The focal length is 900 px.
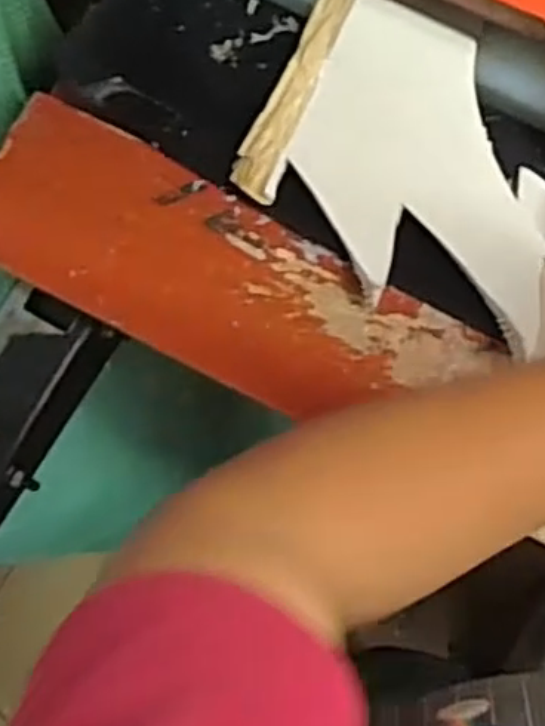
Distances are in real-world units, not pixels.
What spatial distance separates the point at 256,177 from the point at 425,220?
0.106m

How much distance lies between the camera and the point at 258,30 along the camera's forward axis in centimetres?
59.9

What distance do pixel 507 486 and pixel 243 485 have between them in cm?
10.9

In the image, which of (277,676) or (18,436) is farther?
(18,436)

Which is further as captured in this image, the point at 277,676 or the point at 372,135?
the point at 372,135

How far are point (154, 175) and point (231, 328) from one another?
4.36 inches

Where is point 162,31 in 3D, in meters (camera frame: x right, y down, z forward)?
(-0.072, -0.219, 0.596)

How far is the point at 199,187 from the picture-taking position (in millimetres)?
565

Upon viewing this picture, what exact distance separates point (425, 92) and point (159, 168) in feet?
0.565

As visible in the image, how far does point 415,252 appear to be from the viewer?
1.754 feet

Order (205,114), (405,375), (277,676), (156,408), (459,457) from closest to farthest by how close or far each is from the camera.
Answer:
(277,676) < (459,457) < (405,375) < (205,114) < (156,408)

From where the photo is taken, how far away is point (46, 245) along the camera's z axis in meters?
0.570

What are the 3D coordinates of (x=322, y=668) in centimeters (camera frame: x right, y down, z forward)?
(1.6, 9.8, 28.9)

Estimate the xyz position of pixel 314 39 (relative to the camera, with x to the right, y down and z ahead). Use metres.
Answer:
(0.026, -0.201, 0.552)

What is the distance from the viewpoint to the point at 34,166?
1.907 ft

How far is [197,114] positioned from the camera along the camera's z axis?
0.578 meters

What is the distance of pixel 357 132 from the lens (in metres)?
0.542

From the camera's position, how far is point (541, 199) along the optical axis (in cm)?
53.2

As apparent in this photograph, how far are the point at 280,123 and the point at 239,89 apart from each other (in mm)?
51

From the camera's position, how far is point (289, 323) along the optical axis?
541 millimetres

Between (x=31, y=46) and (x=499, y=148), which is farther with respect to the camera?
(x=31, y=46)

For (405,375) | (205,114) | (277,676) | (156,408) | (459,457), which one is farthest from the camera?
(156,408)

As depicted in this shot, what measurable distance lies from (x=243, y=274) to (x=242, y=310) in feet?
0.074
